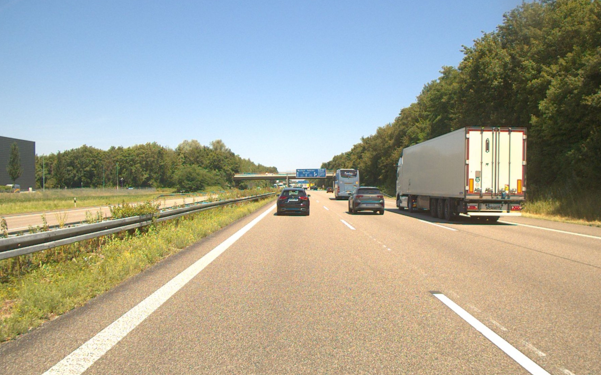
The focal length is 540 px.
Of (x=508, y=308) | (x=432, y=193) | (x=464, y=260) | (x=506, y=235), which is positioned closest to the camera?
(x=508, y=308)

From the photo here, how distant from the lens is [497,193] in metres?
22.0

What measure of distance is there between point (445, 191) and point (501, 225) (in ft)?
14.3

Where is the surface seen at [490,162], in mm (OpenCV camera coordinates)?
(7710, -961, 21957)

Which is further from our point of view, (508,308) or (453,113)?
(453,113)

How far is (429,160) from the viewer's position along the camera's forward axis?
29.4 meters

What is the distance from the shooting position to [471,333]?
5.71 meters

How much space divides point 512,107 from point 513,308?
4195 centimetres

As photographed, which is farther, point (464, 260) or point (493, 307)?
point (464, 260)

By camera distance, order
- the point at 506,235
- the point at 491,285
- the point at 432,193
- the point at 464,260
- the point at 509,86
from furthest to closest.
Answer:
1. the point at 509,86
2. the point at 432,193
3. the point at 506,235
4. the point at 464,260
5. the point at 491,285

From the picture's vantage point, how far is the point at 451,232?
737 inches

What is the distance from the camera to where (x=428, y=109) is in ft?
260

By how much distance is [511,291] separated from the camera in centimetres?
811

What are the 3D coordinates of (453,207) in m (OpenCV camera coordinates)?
(7.11, 0.87, 25.20)

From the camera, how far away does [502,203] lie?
22.1m

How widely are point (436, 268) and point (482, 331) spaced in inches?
182

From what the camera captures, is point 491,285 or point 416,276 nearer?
point 491,285

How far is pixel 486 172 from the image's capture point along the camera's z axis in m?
22.0

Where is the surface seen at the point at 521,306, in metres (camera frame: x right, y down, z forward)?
(2.91, 1.49, 7.11)

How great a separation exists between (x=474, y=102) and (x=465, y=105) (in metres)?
4.89

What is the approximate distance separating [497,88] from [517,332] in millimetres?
43997

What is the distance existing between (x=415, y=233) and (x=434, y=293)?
10.6 metres

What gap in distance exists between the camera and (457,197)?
24.3m
